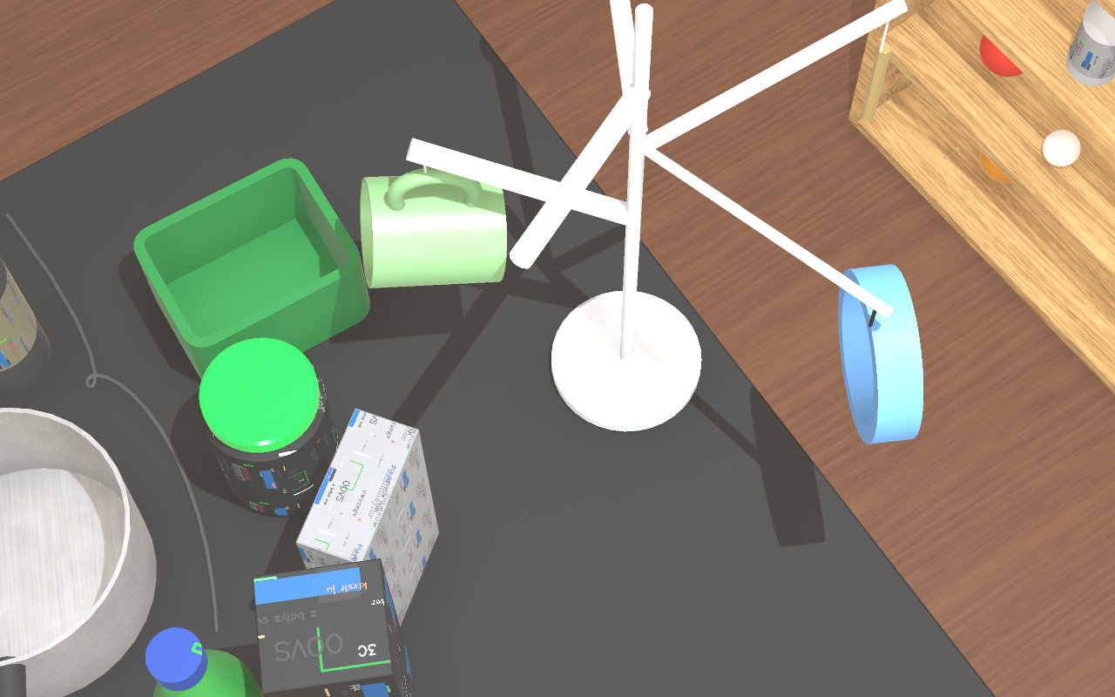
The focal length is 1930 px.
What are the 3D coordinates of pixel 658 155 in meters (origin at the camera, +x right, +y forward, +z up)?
(0.055, 1.062, 0.106)

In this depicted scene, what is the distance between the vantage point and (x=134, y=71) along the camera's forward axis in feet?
8.396

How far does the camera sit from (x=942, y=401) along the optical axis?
234.6 centimetres

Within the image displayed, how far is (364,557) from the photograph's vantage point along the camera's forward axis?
1.095 meters

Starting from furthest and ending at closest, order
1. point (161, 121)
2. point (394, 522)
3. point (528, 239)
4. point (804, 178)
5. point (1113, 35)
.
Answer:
point (804, 178) → point (1113, 35) → point (161, 121) → point (394, 522) → point (528, 239)

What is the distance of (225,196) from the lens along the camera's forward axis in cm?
131.7

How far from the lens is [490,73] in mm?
1443

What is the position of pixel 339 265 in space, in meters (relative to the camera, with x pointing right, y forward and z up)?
(-0.154, 1.365, 0.059)

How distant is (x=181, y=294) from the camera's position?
1.364 metres

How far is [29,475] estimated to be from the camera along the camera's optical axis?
130.6 centimetres

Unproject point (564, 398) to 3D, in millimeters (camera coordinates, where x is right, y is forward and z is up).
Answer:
(5, 1321, -34)

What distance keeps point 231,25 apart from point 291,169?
4.340 feet

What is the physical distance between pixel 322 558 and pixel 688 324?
351 millimetres

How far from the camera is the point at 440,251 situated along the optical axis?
117.9cm

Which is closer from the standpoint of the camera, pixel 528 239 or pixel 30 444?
pixel 528 239

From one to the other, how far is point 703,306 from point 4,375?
1.232 metres

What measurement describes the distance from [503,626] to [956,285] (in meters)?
1.294

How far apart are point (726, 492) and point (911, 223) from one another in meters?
1.225

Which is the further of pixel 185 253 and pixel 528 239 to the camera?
pixel 185 253

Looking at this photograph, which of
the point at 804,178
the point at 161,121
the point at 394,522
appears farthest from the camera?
the point at 804,178

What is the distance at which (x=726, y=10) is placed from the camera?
2.591 m

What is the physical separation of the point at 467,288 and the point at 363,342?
8.3cm

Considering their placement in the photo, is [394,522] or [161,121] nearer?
[394,522]
